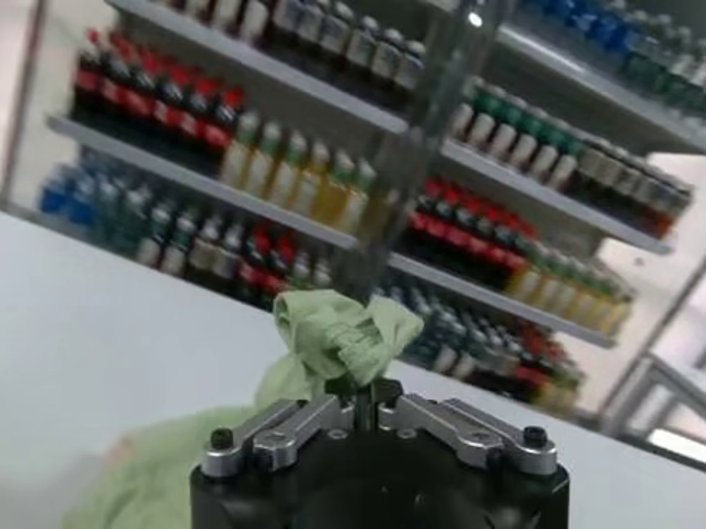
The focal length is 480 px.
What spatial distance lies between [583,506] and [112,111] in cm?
132.3

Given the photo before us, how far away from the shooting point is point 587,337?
1.602 metres

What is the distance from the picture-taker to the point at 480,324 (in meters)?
1.680

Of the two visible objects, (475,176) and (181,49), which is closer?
(181,49)

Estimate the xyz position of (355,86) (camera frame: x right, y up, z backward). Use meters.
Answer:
(0.007, 0.493, -1.326)

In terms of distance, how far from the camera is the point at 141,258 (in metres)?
1.343

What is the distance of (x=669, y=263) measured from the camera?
1.654 metres

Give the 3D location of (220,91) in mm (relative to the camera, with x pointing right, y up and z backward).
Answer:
(-364, 474, -1290)

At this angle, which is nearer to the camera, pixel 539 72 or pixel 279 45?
pixel 279 45

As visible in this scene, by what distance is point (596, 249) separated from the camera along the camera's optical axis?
74.65 inches

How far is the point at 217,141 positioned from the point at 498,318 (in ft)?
3.828

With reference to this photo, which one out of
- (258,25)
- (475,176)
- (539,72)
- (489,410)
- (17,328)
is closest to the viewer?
(17,328)

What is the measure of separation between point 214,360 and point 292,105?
1.259 meters

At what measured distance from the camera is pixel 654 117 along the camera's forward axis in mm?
1432

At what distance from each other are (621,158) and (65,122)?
5.197 feet

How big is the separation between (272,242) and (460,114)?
0.669 m

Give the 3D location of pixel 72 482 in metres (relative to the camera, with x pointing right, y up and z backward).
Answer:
(-0.176, -0.136, -0.285)

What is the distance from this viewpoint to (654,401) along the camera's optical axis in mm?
2518

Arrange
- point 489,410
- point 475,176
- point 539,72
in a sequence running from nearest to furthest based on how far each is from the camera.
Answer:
point 489,410 → point 539,72 → point 475,176

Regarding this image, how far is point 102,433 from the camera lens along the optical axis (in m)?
0.327

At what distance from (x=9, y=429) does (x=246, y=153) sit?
1.092 meters

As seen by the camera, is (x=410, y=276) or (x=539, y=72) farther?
(x=410, y=276)

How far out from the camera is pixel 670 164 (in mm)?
1789
